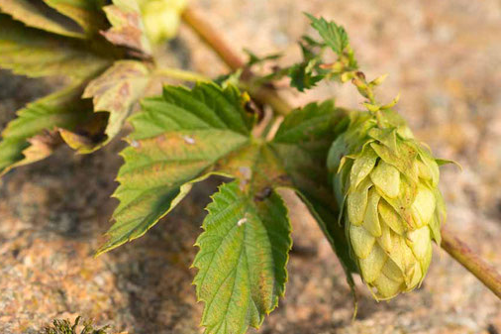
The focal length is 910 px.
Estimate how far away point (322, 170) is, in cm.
21.0
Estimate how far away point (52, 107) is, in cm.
22.5
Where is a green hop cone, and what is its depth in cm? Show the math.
Location: (387, 201)
Edge pixels: (369, 114), (403, 290)
Apparent span = sqrt((403 - 369)^2 + (290 - 114)^2) = 179 px
True span: about 3.7 cm
Depth = focal length * true span / apparent span = 910 * 3.7 / 179 = 18.8 cm
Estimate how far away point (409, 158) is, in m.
0.187
